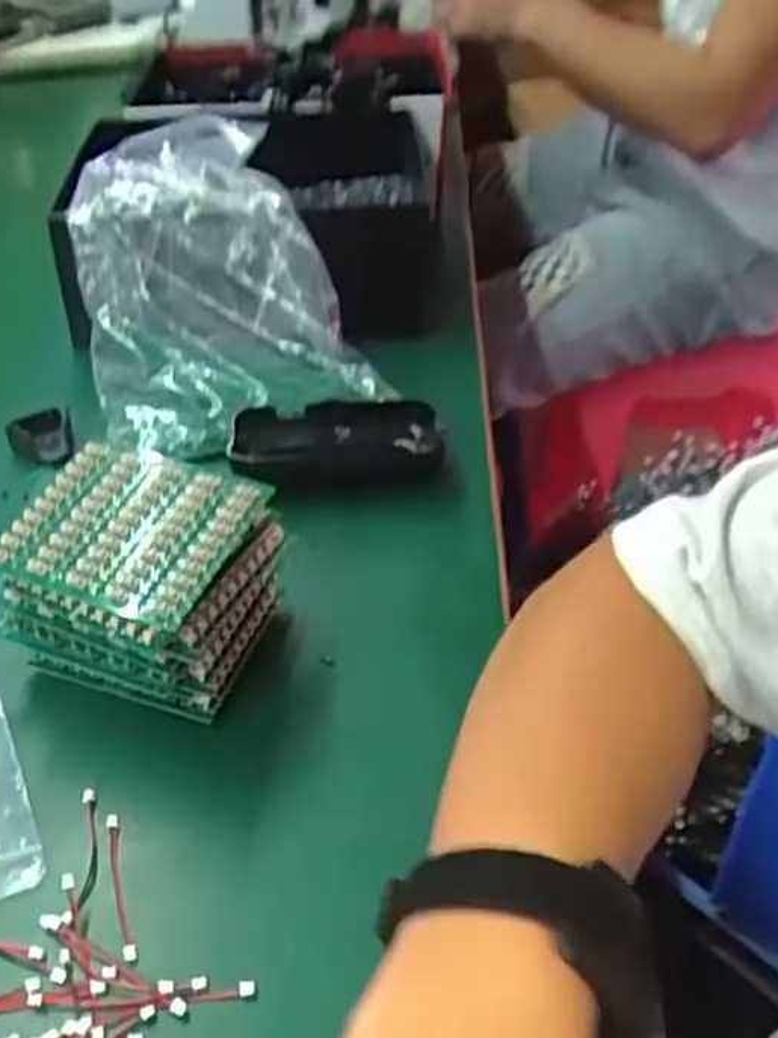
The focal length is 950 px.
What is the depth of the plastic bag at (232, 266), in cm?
55.7
